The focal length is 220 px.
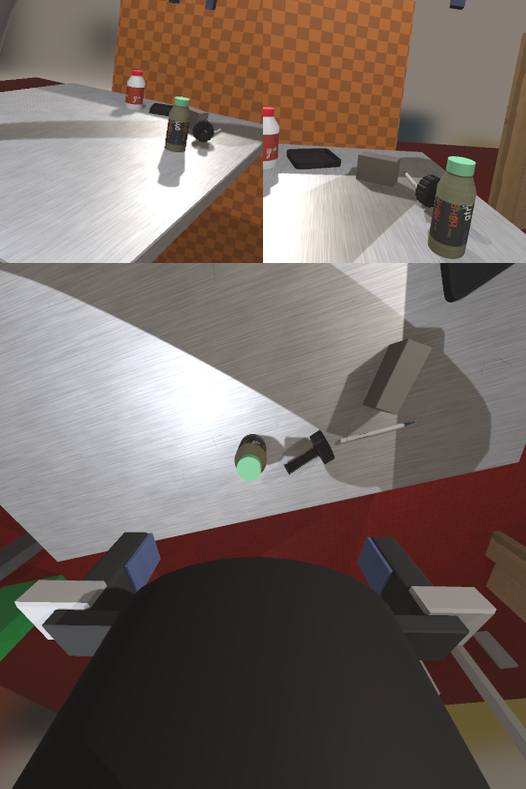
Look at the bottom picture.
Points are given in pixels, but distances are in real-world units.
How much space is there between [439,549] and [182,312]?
205.5 centimetres

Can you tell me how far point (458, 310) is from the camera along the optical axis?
267 millimetres

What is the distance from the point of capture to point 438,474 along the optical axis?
379 mm

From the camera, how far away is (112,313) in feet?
0.889

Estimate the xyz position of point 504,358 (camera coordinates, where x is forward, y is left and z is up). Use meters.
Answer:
(0.292, -0.321, 0.222)

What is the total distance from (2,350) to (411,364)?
1.713ft

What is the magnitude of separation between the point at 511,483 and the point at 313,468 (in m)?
1.793

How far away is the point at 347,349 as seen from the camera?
0.945ft

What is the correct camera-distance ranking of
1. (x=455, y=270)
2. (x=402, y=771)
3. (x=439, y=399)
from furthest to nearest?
(x=439, y=399), (x=455, y=270), (x=402, y=771)

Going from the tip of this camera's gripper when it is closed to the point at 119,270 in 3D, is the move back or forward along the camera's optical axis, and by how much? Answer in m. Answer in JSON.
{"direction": "forward", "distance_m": 0.141}

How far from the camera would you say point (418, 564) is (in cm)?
175.6

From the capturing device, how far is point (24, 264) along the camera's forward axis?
24.9 centimetres

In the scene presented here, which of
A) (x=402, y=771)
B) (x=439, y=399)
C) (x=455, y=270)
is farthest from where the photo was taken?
(x=439, y=399)

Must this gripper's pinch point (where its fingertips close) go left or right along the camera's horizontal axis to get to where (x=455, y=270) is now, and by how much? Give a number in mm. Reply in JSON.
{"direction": "right", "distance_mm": 219}

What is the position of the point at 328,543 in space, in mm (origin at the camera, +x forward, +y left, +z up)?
(1645, -488, -130)

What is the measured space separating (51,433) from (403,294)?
0.523 meters

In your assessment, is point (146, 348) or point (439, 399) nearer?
point (146, 348)

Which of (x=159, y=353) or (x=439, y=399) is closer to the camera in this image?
(x=159, y=353)

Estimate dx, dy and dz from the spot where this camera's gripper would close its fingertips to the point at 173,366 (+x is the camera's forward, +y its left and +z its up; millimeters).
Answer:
(190, 121, 228)

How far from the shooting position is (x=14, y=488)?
1.309ft

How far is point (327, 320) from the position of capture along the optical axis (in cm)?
27.3

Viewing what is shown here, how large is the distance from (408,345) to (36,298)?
44.3 cm

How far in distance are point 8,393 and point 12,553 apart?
5.267ft

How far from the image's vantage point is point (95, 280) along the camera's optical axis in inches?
10.07

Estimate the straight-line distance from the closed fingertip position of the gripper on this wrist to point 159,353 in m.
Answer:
0.330

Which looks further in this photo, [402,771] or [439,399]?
[439,399]

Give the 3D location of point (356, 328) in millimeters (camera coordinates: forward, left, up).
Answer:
(277, -118, 249)
